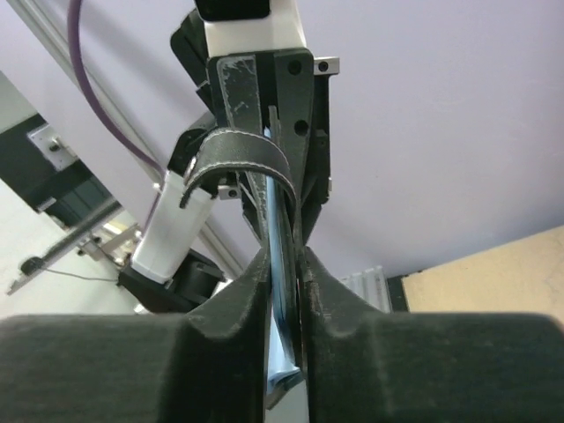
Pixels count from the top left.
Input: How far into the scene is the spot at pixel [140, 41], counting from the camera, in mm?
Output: 575
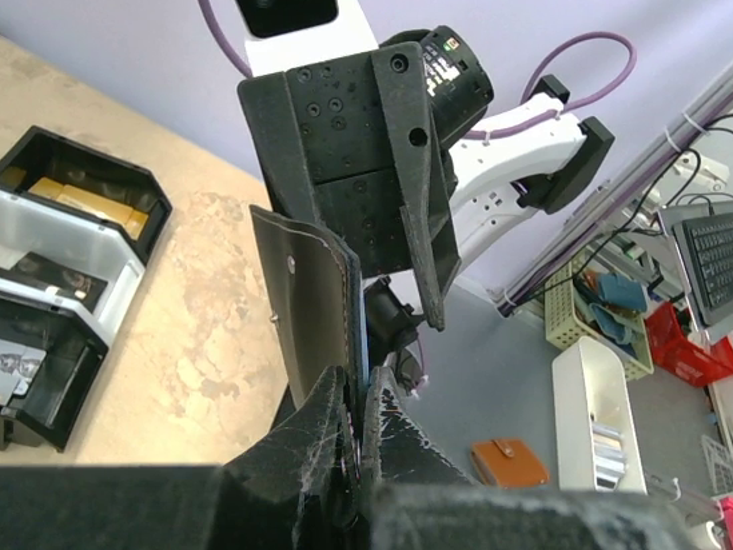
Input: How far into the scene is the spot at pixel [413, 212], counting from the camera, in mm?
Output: 195
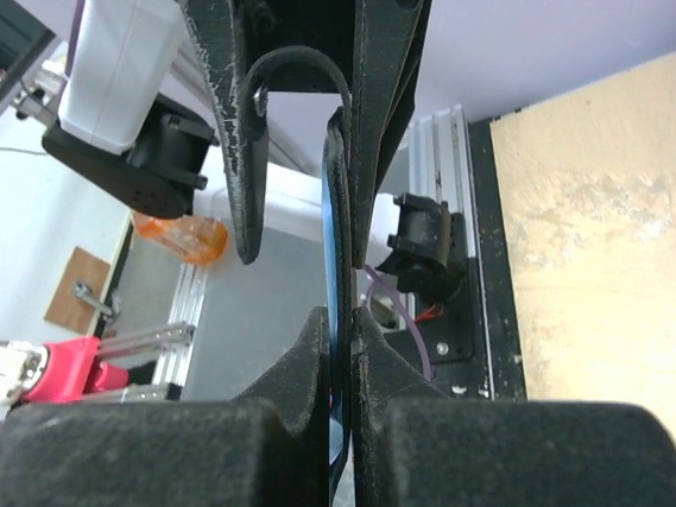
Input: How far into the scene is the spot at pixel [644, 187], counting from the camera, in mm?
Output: 502
